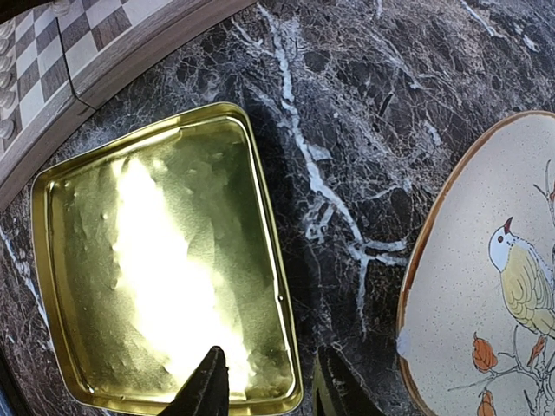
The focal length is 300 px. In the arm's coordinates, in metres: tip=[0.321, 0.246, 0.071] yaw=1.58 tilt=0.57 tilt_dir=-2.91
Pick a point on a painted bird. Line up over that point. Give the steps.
Painted bird: at (517, 251)
Spot straight below the gripper: (285, 319)
Error right in the image ≈ 0.131 m
Error up in the image ≈ 0.031 m
Image right, in the arm's axes = (cos(yaw), sin(yaw)) = (cos(1.58), sin(1.58)) = (-0.009, 1.000)
Image up, in the arm's axes = (-sin(yaw), cos(yaw)) = (-1.000, -0.009)
Move = error right × image right + error up × image up = 0.131 × (-0.009, 1.000) + 0.031 × (-1.000, -0.009) = (-0.032, 0.131) m
New position = tip + move = (0.321, 0.246) + (-0.032, 0.131) = (0.289, 0.377) m
Distance to move = √((-0.032)² + 0.131²) = 0.135 m
Already lined up (within 0.02 m)? 0.135 ≥ 0.02, so no
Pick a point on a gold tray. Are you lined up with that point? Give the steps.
Gold tray: at (160, 268)
Spot straight below the gripper: (285, 319)
Error right in the image ≈ -0.073 m
Error up in the image ≈ 0.026 m
Image right, in the arm's axes = (cos(yaw), sin(yaw)) = (cos(1.58), sin(1.58)) = (-0.009, 1.000)
Image up, in the arm's axes = (-sin(yaw), cos(yaw)) = (-1.000, -0.009)
Move = error right × image right + error up × image up = -0.073 × (-0.009, 1.000) + 0.026 × (-1.000, -0.009) = (-0.025, -0.073) m
New position = tip + move = (0.321, 0.246) + (-0.025, -0.073) = (0.296, 0.173) m
Distance to move = √((-0.025)² + (-0.073)²) = 0.077 m
Lined up (within 0.02 m)? 0.077 ≥ 0.02, so no
